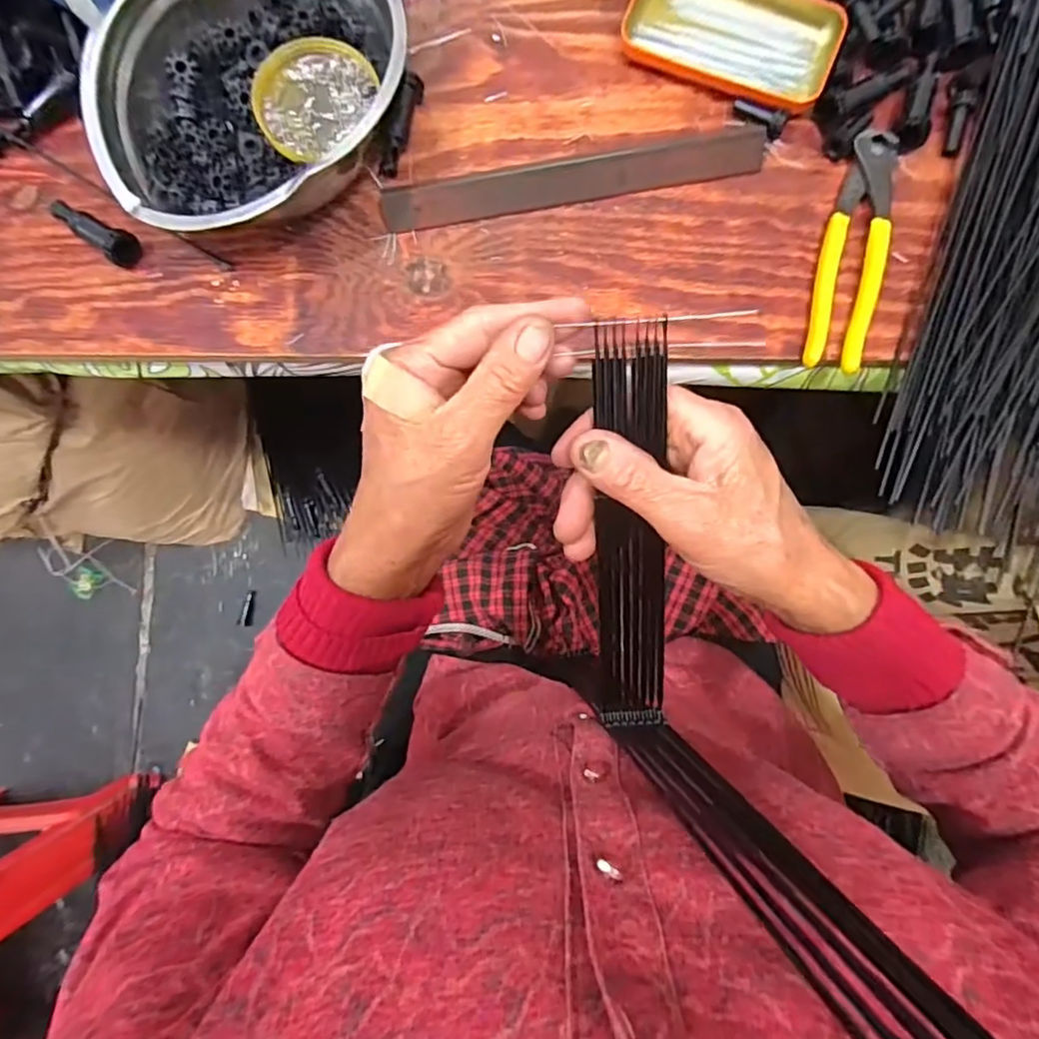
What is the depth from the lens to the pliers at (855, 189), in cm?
40.9
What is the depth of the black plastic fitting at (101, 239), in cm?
42.7
